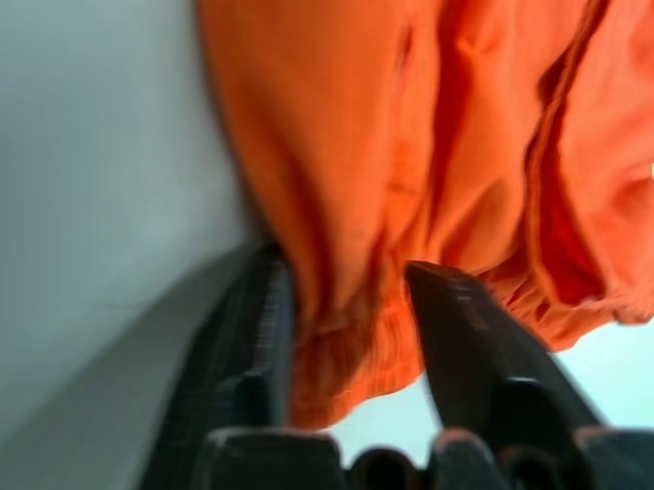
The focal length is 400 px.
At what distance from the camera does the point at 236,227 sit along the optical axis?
3.29 inches

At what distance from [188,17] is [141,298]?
5.5 cm

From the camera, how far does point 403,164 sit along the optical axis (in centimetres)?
9.5

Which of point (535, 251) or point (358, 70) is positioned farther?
point (535, 251)

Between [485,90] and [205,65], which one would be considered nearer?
[205,65]

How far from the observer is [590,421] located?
0.061 m

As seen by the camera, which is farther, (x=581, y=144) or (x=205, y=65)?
(x=581, y=144)

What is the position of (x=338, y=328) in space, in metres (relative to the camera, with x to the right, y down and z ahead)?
(0.004, 0.020, 0.097)

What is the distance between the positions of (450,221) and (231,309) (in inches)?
2.64

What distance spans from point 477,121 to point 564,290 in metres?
0.077

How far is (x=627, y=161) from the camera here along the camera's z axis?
0.495ft

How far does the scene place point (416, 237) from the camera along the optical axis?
108 millimetres

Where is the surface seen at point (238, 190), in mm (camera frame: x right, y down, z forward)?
(-17, -11, 81)

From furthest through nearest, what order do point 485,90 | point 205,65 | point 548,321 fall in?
point 548,321 → point 485,90 → point 205,65

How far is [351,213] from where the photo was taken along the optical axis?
0.267 feet

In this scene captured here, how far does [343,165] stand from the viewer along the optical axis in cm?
7.7

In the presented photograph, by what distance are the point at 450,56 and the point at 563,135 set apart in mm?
55

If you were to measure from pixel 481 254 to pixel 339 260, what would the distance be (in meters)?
0.056

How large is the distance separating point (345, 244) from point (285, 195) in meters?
0.016

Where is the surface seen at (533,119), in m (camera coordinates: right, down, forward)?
(0.064, -0.038, 0.122)

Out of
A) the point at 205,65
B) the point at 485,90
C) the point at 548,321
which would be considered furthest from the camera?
the point at 548,321

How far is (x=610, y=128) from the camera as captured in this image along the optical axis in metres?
0.141

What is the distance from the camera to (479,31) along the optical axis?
95 mm
